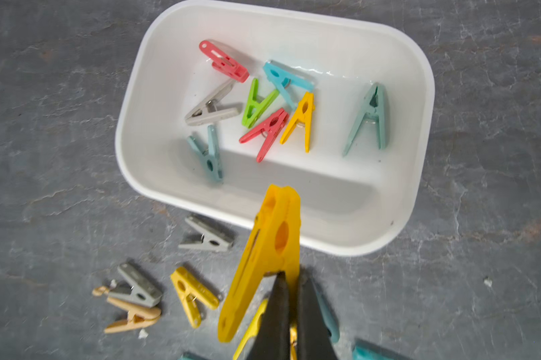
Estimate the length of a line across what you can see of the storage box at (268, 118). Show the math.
True size ≈ 24.5 cm
Edges: (127, 86), (425, 155)
Size in the image = √((425 − 127)² + (155 − 86)²) = 306 px
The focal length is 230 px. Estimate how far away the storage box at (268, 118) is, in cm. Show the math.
Depth = focal length × true size / size in the image = 230 × 24.5 / 306 = 18.4 cm
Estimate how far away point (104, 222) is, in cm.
26.2
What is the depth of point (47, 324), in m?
0.258
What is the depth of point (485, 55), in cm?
22.0
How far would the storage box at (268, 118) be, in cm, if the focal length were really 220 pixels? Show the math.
Depth = focal length × true size / size in the image = 220 × 24.5 / 306 = 17.6 cm
